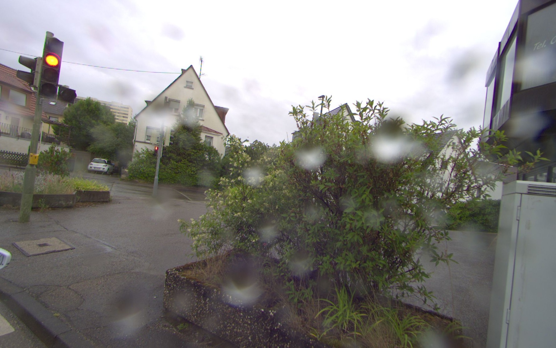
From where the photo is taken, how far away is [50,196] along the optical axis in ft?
21.9

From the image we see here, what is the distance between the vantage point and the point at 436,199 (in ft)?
8.34

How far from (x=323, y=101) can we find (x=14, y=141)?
31626 mm

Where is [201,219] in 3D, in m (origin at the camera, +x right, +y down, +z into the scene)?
(-2.13, 1.00, 7.81)

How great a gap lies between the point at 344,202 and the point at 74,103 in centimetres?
597

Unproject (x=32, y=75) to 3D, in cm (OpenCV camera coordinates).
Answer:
(-468, -194, 542)

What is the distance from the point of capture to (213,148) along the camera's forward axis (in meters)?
25.3

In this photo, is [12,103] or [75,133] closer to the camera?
[12,103]

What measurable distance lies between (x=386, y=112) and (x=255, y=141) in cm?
3802

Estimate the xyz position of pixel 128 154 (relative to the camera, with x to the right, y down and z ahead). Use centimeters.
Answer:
(-1571, -273, 2979)

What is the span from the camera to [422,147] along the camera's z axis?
7.43ft

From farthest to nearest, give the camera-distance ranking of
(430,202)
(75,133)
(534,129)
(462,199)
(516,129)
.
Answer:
(75,133), (516,129), (534,129), (430,202), (462,199)

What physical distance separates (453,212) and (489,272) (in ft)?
14.6

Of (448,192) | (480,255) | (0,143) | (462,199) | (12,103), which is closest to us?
(462,199)

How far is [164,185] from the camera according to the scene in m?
24.0

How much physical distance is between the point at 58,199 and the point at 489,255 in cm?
1040

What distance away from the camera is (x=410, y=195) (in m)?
2.13

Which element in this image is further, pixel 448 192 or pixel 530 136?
pixel 530 136

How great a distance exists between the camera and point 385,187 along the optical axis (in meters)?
2.02

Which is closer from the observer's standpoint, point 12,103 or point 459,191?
point 459,191

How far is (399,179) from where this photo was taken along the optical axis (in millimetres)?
1980

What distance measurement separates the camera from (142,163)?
2363 cm

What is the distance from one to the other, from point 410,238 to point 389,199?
63cm
